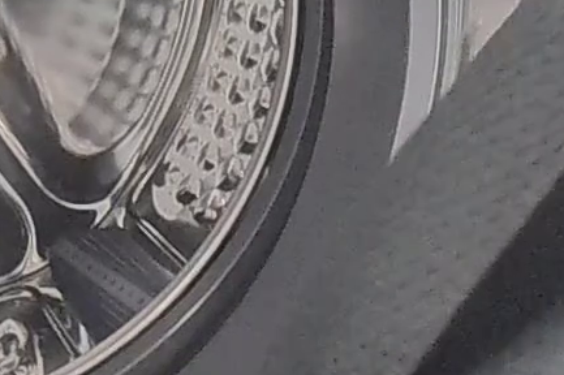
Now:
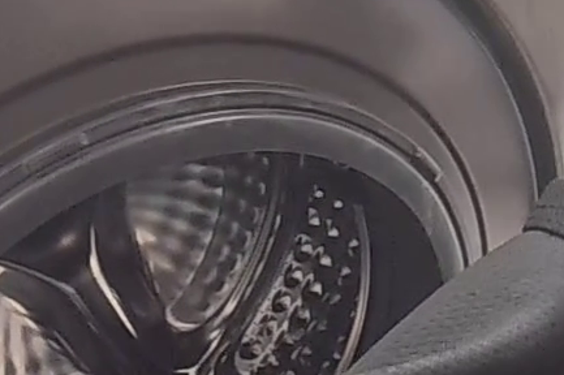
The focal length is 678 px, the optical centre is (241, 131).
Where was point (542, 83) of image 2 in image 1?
out of view
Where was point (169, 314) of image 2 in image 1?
[67, 133]
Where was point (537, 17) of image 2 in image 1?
out of view
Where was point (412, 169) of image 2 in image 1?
out of view
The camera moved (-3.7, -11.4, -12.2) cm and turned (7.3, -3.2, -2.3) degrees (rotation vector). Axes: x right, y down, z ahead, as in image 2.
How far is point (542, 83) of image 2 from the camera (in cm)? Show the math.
Same point in image 1: out of view, so can't triangulate
Depth by eye: about 32.2 cm
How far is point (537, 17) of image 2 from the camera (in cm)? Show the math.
Same point in image 1: out of view, so can't triangulate
Depth by eye: about 30.5 cm
